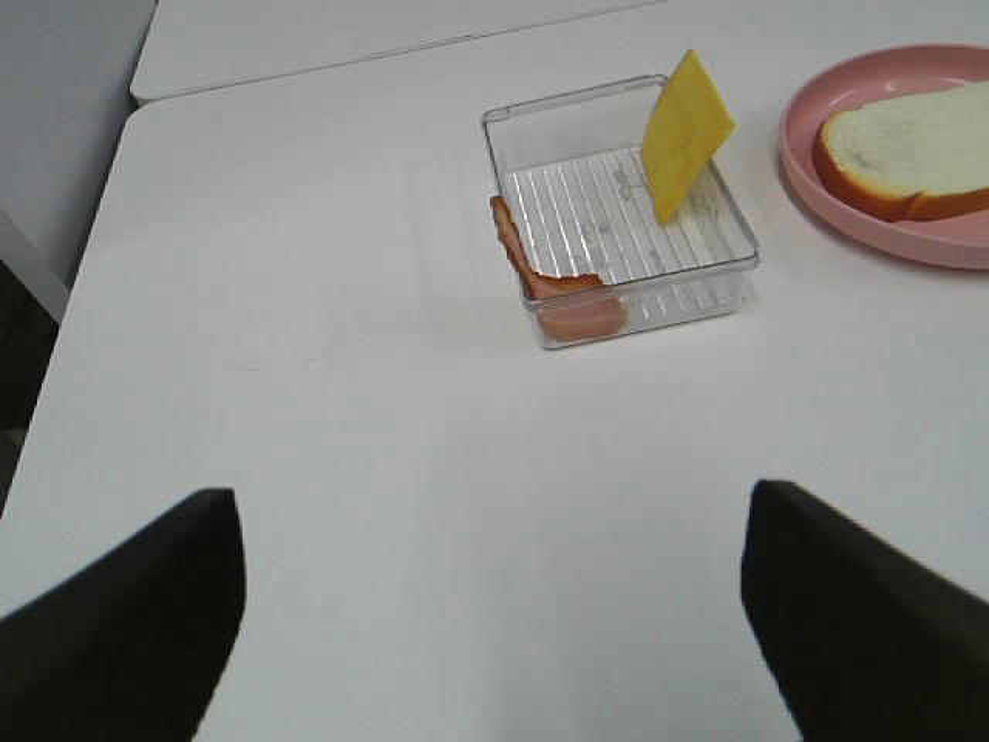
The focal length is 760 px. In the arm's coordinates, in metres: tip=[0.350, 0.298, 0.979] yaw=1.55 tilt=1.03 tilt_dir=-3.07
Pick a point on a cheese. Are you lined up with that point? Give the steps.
Cheese: at (688, 127)
Where the gripper would land if lowered vertically: below the picture
Gap right in the picture ≈ 0.100 m
Gap up in the picture ≈ 0.353 m
Picture right, in the arm's axes = (cos(yaw), sin(yaw)) = (cos(1.55), sin(1.55)) = (0.021, 1.000)
Picture up, in the arm's axes = (-sin(yaw), cos(yaw)) = (-1.000, 0.021)
Move = gap right · picture right + gap up · picture up = 0.100 · (0.021, 1.000) + 0.353 · (-1.000, 0.021) = (-0.351, 0.107) m
New position = tip + move = (0.350, 0.298) + (-0.351, 0.107) = (-0.001, 0.405) m
Length of the move = √((-0.351)² + 0.107²) = 0.367 m
Lined up (within 0.02 m)? 0.367 ≥ 0.02, so no
